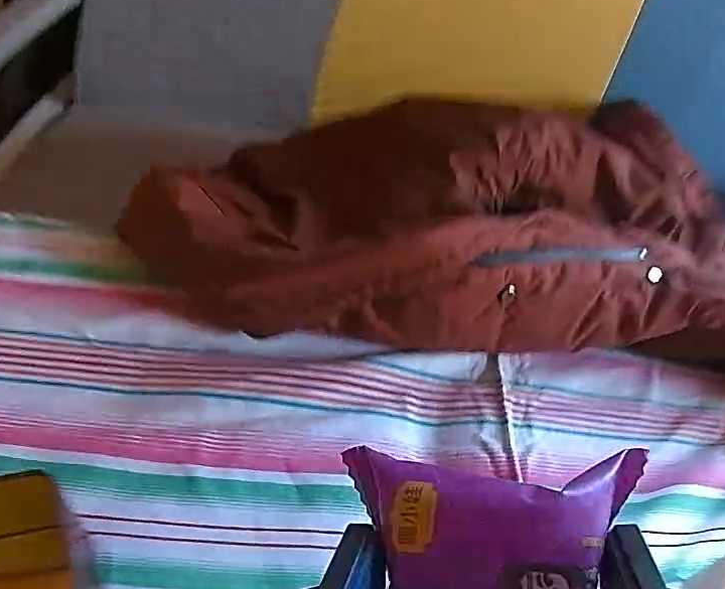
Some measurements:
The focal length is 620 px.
What depth would a depth sensor at the camera report for the striped cloth at column 201, row 416 (meters)? -> The striped cloth at column 201, row 416 sits about 0.308 m away.
Could you work out the distance between the spot at pixel column 717, row 223 and the purple snack packet at column 493, row 577 (meters)? -> Looks like 0.537 m.
Give the depth of the purple snack packet at column 493, row 577 relative to the camera. Give it in meters. -> That's 0.108 m.
Please tell me the depth of the spot at pixel column 717, row 223 as seen from the camera. Give it in meters. -> 0.526 m from the camera.
how far away is the spot at pixel column 31, row 379 from the camera in this shot
Give it in meters. -> Somewhere near 0.304 m.
What's the z-distance of the spot at pixel column 292, row 26 from the camera (meters)? -> It's roughly 0.770 m from the lens.
Which one's nearer, the spot at pixel column 313, row 465 or the spot at pixel column 563, row 321? -> The spot at pixel column 313, row 465 is the nearer one.
